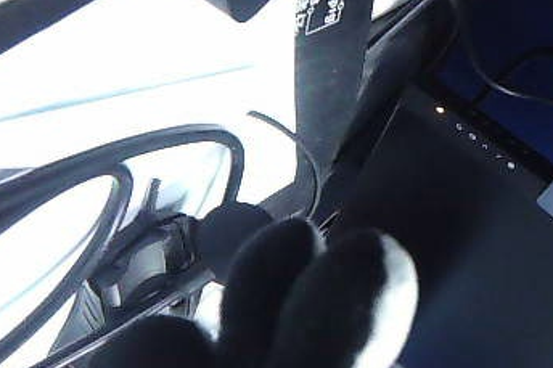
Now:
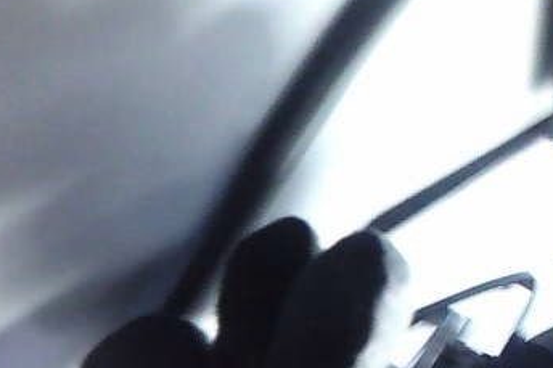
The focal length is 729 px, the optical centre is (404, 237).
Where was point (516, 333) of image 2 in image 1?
[228, 195]
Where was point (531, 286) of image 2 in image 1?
[228, 142]
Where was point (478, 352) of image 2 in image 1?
[180, 217]
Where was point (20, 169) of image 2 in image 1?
out of view
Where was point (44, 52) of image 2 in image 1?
out of view
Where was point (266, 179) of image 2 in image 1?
out of view
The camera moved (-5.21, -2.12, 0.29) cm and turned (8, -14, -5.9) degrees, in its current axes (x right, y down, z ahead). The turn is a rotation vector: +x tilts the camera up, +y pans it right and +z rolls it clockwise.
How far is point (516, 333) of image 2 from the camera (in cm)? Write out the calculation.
Match in image 1: (228, 195)
Lens distortion: small
With the camera's turn undone = (228, 195) rotated by (-8, 14, 5.9) degrees = (409, 289)
Parallax in x = 409 - 516 = -107 px
Pixels from centre = 409 - 404 = 5 px
Depth = (focal length · move right - pixels from centre · move ahead) / parallax = (729 · (-5.21) - 5 · 0.29) / (-107) = (-3798.09 - 1.45) / (-107) = -3799.54 / (-107) = 35.5 cm
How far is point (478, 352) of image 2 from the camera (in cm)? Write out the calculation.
Match in image 1: (180, 217)
Lens distortion: small
With the camera's turn undone = (180, 217) rotated by (-8, 14, 5.9) degrees = (362, 305)
Parallax in x = 362 - 478 = -116 px
Pixels from centre = 362 - 404 = -42 px
Depth = (focal length · move right - pixels from centre · move ahead) / parallax = (729 · (-5.21) - (-42) · 0.29) / (-116) = (-3798.09 - (-12.18)) / (-116) = -3785.91 / (-116) = 32.6 cm
